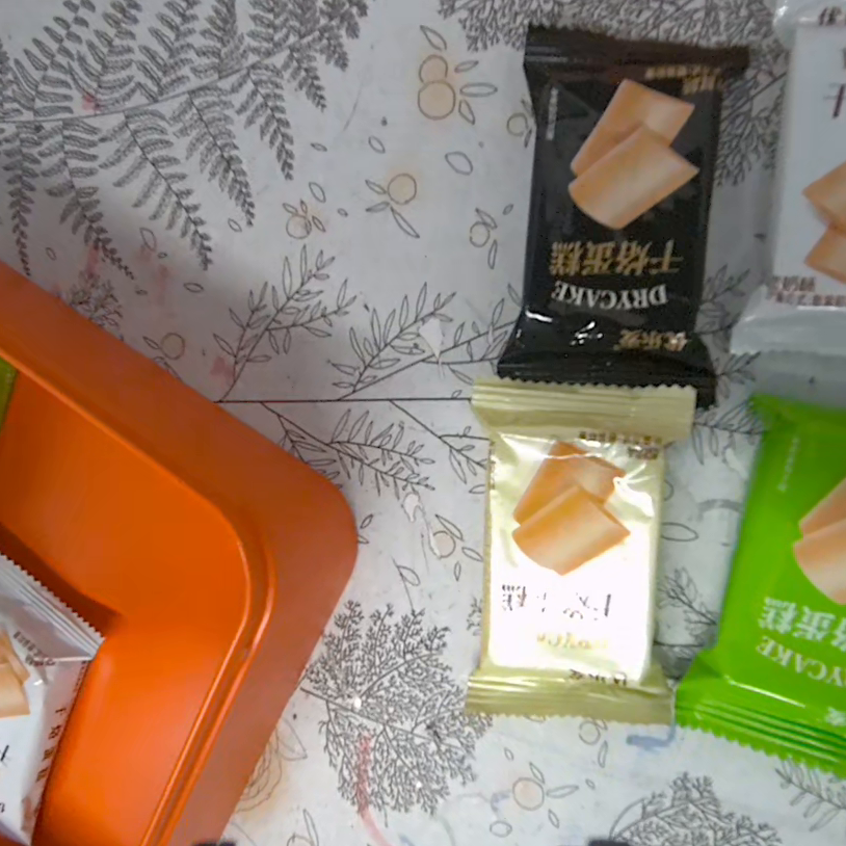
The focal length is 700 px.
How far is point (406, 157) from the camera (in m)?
0.200
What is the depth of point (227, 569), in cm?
22.6
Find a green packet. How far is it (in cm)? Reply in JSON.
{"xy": [810, 675], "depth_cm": 16.4}
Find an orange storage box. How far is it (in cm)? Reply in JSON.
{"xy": [159, 514], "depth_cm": 23.2}
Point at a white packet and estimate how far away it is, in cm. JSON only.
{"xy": [27, 644], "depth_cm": 23.0}
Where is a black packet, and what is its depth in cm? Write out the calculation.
Position in the image: (609, 281)
Endpoints: (530, 207), (708, 225)
Size in pixels = sqrt((708 - 530)**2 + (225 - 207)**2) = 179 px
True size ~ 4.2 cm
Distance from the camera = focal length * true size / size in pixels = 700 * 4.2 / 179 = 16.4 cm
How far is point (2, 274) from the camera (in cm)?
22.9
